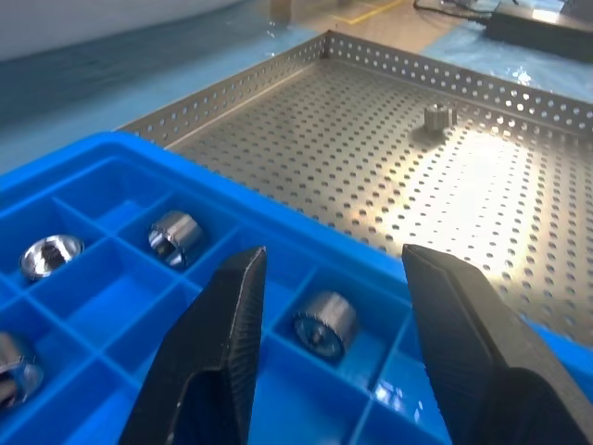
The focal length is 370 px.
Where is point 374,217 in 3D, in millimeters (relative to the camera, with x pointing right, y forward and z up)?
(68, 310, 8)

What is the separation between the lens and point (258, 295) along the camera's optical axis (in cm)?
9.1

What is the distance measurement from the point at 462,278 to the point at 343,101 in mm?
422

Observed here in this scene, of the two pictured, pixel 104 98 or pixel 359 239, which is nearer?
pixel 359 239

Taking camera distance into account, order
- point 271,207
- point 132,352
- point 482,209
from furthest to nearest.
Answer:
point 482,209 → point 271,207 → point 132,352

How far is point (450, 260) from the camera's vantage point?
3.42 inches

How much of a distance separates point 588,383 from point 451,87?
1.429ft

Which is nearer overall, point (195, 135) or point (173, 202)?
point (173, 202)

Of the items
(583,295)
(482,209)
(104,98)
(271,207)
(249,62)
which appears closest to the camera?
(271,207)

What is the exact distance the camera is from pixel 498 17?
706 mm

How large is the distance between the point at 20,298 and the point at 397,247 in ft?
0.793

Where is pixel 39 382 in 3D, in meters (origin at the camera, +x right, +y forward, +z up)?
(-0.121, 0.174, -0.074)

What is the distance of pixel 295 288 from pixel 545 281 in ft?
0.632

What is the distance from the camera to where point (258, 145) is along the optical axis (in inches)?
14.86

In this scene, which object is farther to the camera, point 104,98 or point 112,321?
point 104,98

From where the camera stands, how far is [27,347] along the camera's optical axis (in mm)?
175

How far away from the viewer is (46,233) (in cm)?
23.0

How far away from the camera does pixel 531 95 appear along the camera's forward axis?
0.467 m

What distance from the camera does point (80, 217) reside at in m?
0.223

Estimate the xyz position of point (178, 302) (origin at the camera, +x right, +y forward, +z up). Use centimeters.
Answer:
(-6.4, 20.2, -4.2)

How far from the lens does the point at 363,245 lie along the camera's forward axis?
0.204m

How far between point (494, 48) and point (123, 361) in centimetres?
78.1

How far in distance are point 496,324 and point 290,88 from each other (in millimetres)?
460
